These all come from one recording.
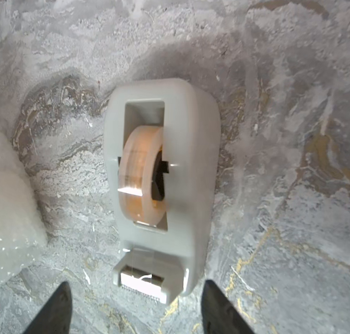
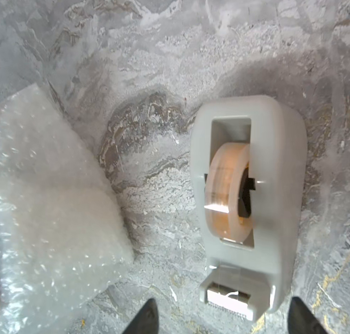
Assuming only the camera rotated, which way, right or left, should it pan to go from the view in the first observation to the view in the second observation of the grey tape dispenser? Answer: left
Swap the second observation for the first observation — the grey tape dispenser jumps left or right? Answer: left
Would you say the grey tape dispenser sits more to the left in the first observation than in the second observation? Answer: yes
